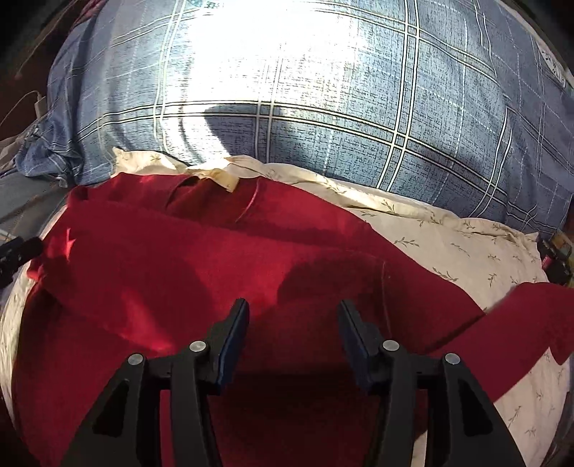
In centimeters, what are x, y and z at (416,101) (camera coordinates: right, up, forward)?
(14.7, 16.5, 18.4)

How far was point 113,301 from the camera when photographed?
12.6cm

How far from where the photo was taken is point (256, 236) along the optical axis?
0.566ft

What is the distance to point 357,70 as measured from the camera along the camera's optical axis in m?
0.18

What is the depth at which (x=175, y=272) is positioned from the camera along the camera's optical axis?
0.493 ft

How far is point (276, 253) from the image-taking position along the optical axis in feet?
0.54

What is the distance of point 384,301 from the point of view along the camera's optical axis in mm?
128

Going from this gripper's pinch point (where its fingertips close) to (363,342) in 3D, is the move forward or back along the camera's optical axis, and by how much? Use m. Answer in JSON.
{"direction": "back", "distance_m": 0.050}

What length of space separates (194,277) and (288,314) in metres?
0.07

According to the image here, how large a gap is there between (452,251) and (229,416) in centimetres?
24.4

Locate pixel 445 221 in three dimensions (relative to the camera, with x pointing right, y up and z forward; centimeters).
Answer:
(20.2, 3.0, 23.4)

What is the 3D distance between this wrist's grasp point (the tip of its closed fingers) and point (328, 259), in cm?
4.3

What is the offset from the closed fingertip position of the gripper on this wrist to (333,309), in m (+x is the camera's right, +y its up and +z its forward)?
(0.026, -0.004, 0.001)

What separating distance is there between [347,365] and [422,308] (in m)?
0.07

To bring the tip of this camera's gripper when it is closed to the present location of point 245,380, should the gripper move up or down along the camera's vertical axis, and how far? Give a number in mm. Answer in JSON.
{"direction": "down", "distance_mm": 41}

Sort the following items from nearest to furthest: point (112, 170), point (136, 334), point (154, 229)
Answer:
point (136, 334)
point (154, 229)
point (112, 170)

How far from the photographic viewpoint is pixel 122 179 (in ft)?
0.70

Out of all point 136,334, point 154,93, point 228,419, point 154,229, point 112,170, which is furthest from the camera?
point 112,170

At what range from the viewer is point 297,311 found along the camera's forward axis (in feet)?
0.44

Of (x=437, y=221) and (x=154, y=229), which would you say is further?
(x=437, y=221)

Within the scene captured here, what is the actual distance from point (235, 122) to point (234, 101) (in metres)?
0.03

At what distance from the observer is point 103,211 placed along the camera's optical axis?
0.18 meters

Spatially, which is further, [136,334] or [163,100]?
[163,100]

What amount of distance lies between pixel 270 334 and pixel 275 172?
0.594ft

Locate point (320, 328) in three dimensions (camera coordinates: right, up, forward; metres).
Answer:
(0.019, -0.051, 0.125)

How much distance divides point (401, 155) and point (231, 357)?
0.26m
